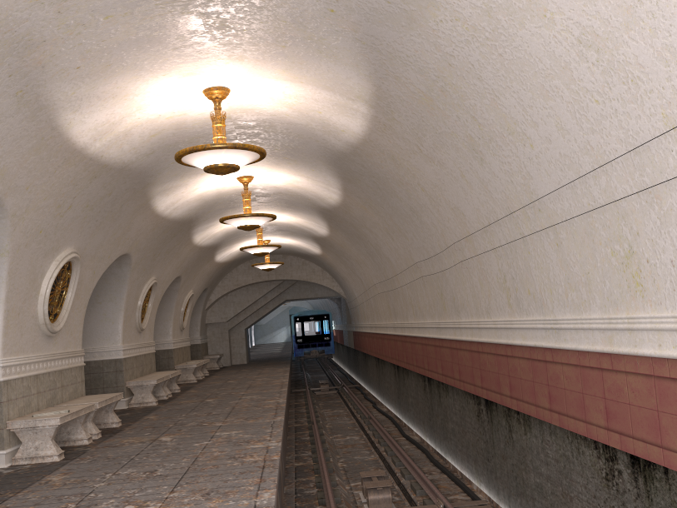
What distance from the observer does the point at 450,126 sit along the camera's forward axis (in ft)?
21.9

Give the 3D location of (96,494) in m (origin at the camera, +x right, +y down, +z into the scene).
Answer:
(-2.13, 2.12, 6.48)

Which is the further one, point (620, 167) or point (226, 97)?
point (226, 97)

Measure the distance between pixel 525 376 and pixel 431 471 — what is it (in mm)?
4516

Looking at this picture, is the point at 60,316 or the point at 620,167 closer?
the point at 620,167

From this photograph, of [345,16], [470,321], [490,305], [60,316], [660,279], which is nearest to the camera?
[660,279]

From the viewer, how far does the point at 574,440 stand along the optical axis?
6.29 meters

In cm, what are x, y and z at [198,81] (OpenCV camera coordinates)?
(-149, -184, 786)

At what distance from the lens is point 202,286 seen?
78.6ft

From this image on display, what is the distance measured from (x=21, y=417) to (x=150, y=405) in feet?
18.9

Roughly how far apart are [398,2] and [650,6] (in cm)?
218

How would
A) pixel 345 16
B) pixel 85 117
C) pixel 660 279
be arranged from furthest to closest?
pixel 85 117
pixel 345 16
pixel 660 279

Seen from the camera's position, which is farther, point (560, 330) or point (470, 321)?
point (470, 321)

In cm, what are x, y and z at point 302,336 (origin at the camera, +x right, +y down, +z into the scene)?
(-190, 435, 3912)

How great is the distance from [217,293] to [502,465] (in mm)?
19531

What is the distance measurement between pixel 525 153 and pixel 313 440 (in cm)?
1014

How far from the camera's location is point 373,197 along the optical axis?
37.5 feet

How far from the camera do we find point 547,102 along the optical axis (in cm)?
491

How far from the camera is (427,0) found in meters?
5.03

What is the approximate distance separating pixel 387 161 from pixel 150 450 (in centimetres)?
450

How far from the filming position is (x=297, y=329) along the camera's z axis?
3917cm

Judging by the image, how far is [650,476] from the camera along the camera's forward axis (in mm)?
4947

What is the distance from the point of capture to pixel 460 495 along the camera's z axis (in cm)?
955
